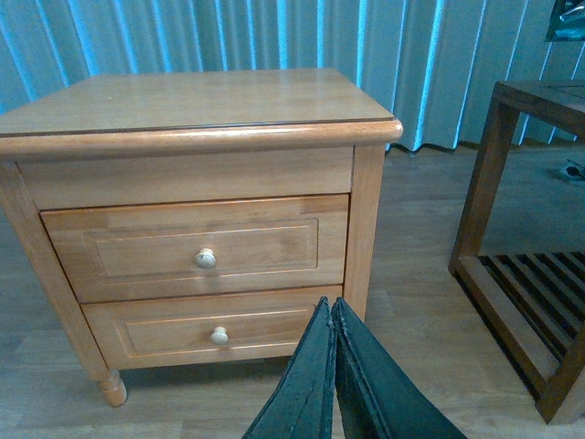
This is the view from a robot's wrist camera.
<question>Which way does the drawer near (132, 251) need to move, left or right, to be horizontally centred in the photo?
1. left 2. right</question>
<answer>2.</answer>
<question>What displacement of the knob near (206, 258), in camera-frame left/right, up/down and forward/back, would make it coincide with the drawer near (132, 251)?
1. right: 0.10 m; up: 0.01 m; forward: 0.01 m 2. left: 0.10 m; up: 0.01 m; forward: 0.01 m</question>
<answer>2.</answer>
